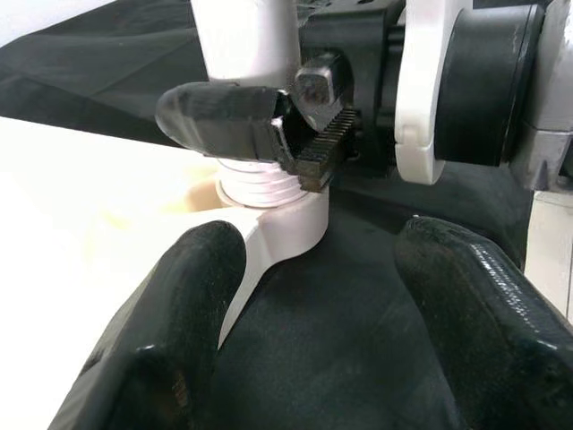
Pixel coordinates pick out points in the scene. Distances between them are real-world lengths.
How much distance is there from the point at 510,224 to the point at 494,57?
4.48 inches

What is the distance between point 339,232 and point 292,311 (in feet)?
0.16

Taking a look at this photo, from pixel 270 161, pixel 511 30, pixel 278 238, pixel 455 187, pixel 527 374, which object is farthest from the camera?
pixel 455 187

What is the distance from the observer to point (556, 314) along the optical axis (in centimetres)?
5.8

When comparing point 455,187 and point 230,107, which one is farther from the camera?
point 455,187

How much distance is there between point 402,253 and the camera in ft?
0.32

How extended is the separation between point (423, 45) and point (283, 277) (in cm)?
10.6

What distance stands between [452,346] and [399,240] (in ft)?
0.11

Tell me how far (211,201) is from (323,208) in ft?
0.16

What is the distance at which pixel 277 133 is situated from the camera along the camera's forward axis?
0.10m

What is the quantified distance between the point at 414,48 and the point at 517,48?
2.5 cm

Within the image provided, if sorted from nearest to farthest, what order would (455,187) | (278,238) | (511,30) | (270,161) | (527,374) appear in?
(527,374) → (511,30) → (270,161) → (278,238) → (455,187)

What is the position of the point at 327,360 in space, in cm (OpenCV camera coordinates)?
(1.3, 5.4, 13.2)

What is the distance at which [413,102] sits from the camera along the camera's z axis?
9.6cm

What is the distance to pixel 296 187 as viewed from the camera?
14.4cm

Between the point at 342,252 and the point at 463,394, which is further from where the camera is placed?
the point at 342,252

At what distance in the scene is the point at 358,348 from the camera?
0.442 feet

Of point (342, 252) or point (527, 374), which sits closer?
point (527, 374)

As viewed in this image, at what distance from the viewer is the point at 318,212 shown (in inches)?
6.19

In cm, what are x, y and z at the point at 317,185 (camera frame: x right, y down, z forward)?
(0.8, -0.8, 10.9)

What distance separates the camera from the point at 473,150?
103 mm

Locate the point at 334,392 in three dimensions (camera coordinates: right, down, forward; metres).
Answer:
(0.015, 0.061, 0.124)

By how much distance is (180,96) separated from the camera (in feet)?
0.39
